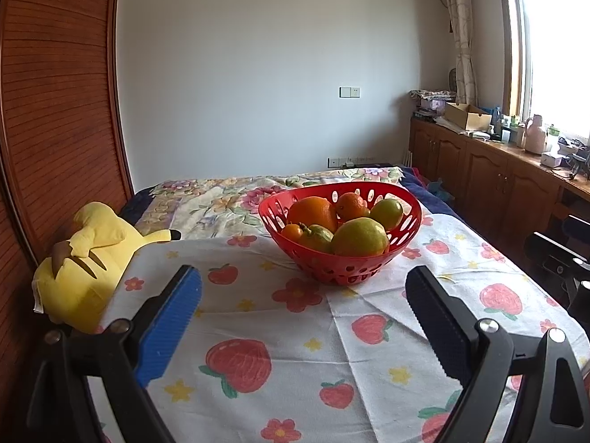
Q: Which way should the yellow plush toy slide to reach the farther side edge of the photo, right or left?
(A) left (B) right
A: B
Q: Which way would a fan aimed from the yellow plush toy at the yellow fruit @ (357, 238) push the air, right or left as seen by the camera?
(A) left (B) right
A: B
